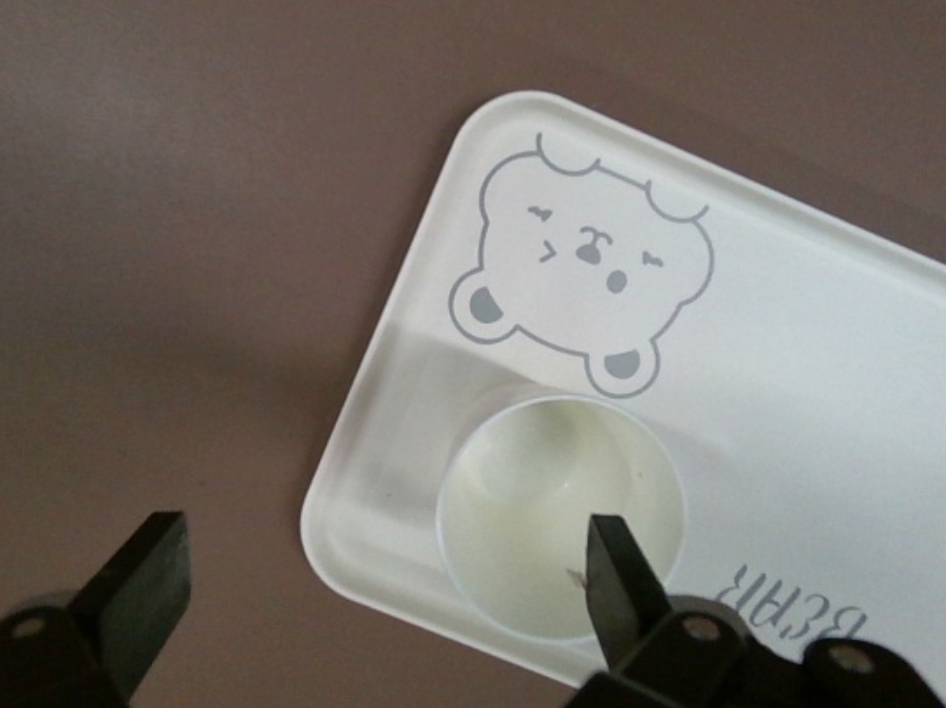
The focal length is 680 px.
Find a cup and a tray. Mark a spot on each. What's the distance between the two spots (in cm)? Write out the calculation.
Cup: pixel (558, 458), depth ≈ 28.6 cm
Tray: pixel (799, 357), depth ≈ 28.7 cm
Difference in the image plane ≈ 11.2 cm
Depth difference = 28.7 - 28.6 = 0.1 cm
Total distance = sqrt(difference in the image plane^2 + depth difference^2) = sqrt(11.2^2 + 0.1^2) = 11.2 cm
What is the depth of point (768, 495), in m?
0.289
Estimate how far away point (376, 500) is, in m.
0.285
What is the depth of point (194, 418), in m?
0.286
